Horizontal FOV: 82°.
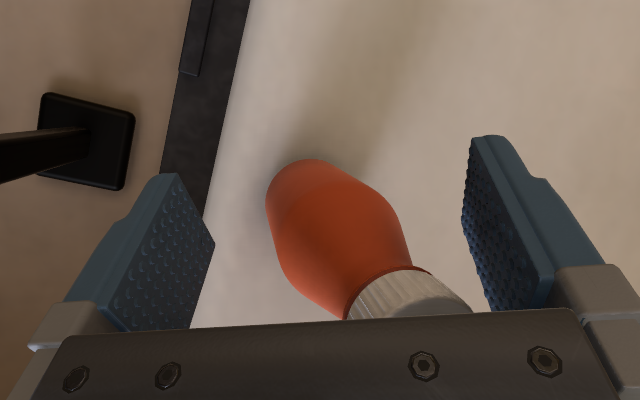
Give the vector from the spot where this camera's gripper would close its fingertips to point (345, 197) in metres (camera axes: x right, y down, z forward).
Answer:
(0.009, 0.000, 0.023)

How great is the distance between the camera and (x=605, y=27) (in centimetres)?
27.4

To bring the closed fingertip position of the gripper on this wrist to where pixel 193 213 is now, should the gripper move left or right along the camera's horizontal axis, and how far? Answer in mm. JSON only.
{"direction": "left", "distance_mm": 47}

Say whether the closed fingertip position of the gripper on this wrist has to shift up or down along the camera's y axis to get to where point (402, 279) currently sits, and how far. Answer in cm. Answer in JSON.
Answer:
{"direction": "down", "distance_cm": 2.2}

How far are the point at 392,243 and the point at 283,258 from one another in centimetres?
5.2

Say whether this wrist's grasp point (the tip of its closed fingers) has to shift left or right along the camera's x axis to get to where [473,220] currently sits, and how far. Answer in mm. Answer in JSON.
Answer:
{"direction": "right", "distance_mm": 47}

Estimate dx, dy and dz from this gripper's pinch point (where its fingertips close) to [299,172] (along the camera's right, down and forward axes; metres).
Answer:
(-0.013, -0.015, 0.076)

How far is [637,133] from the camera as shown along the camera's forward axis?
302 millimetres

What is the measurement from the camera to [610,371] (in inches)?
2.40

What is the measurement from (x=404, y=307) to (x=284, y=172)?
15.1 centimetres

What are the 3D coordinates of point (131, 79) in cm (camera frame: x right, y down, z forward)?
(-45.2, -28.9, 88.9)

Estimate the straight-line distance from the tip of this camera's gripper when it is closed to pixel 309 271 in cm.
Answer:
3.0

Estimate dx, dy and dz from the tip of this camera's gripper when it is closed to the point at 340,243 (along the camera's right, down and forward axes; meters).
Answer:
(0.005, 0.016, 0.001)

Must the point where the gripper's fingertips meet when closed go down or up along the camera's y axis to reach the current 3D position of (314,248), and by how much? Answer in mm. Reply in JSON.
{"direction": "down", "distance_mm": 19}

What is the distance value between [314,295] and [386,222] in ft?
0.130

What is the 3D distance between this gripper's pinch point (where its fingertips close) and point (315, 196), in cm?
2.9

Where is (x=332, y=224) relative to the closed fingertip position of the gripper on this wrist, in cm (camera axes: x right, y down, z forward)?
(0.3, 1.0, 1.0)

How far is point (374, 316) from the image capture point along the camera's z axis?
0.304 ft

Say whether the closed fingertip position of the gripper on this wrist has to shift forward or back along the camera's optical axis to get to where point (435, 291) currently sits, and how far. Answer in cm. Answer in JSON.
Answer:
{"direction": "back", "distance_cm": 3.7}

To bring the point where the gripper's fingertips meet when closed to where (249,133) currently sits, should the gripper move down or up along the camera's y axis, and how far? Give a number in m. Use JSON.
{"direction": "up", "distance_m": 0.043}
